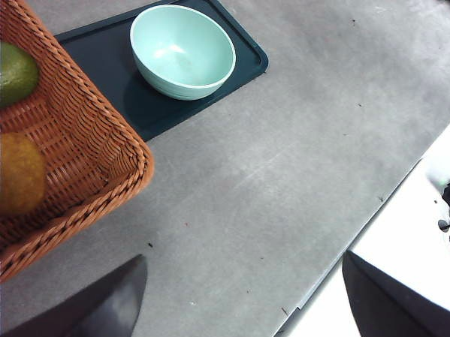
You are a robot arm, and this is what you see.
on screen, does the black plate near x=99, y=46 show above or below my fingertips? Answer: In the photo, the black plate near x=99, y=46 is above the fingertips.
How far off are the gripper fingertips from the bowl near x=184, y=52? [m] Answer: Something like 0.392 metres.
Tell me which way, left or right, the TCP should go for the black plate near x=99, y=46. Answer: Going by the photo, left.
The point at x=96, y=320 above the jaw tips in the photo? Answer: No.
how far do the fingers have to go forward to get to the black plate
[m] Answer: I'd say 0.341 metres.
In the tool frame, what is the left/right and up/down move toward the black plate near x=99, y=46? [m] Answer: Move the gripper 0.179 metres left and 0.078 metres up.
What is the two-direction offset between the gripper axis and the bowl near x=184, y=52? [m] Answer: Aligning the claw with the bowl near x=184, y=52 in the gripper's frame takes 0.082 metres left and 0.071 metres up.
